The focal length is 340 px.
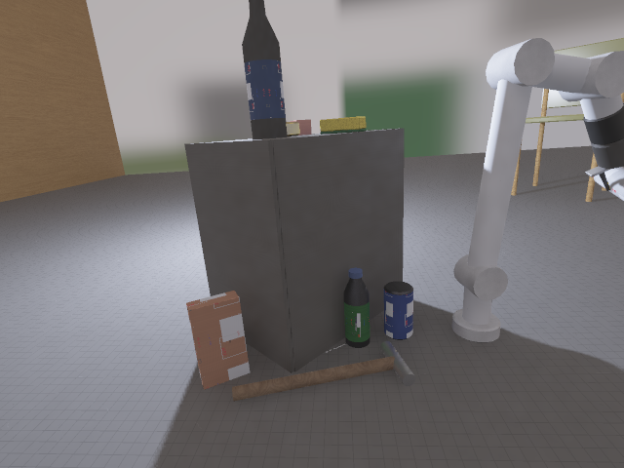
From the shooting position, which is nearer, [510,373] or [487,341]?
[510,373]

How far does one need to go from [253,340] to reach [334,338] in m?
0.189

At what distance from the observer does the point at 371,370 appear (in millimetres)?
676

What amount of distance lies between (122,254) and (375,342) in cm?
125.8

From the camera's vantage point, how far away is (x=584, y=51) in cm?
203.2

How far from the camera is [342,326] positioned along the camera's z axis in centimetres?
80.0

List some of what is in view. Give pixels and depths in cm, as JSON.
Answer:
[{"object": "box", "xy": [218, 338], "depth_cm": 66.6}, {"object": "bottle", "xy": [357, 310], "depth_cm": 74.4}, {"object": "can", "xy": [398, 310], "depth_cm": 76.3}, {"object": "sponge", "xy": [342, 125], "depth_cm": 79.0}]

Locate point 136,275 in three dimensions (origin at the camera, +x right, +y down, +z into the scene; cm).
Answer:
(-66.2, 15.6, 128.7)

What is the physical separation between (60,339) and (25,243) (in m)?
1.323

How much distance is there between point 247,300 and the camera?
763mm

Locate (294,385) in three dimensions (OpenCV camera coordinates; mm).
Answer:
(-32, 288, 650)

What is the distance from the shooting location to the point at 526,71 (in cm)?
60.7

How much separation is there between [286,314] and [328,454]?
9.58 inches

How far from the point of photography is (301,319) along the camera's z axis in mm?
697

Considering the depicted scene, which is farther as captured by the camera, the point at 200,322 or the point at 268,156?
the point at 200,322

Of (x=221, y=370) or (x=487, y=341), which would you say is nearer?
(x=221, y=370)

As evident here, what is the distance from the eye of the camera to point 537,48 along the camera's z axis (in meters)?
0.598

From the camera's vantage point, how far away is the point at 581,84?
2.064 feet
